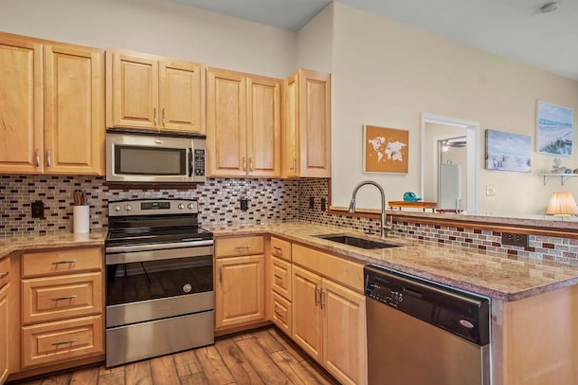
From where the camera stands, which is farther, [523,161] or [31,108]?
[523,161]

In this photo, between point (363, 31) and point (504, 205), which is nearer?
point (363, 31)

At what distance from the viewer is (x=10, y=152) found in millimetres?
2176

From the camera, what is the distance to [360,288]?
5.66 feet

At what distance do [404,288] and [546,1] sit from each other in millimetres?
3197

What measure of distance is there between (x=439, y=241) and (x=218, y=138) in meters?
1.89

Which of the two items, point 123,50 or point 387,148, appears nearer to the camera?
point 123,50

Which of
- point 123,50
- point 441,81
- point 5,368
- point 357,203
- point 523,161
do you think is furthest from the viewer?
point 523,161

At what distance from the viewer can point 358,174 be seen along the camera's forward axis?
3.08 m

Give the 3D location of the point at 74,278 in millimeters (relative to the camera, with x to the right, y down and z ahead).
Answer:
(-1380, 552, 2130)

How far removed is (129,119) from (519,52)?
4.42m

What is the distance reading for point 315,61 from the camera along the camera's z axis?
317cm

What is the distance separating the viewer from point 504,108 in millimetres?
4127

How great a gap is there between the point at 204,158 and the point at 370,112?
1595 millimetres

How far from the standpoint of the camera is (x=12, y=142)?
2184 mm

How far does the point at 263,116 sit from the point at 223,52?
0.78 meters

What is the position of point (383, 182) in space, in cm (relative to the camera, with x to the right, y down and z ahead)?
(91, -10, 320)

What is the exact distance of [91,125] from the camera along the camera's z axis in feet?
7.86

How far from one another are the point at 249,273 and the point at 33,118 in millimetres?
1875

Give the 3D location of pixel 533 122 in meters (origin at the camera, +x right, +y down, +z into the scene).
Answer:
(3.29, -0.94, 4.44)

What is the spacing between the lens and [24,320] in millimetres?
2016

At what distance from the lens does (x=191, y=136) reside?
269cm

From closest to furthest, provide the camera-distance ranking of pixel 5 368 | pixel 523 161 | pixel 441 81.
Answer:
pixel 5 368 < pixel 441 81 < pixel 523 161
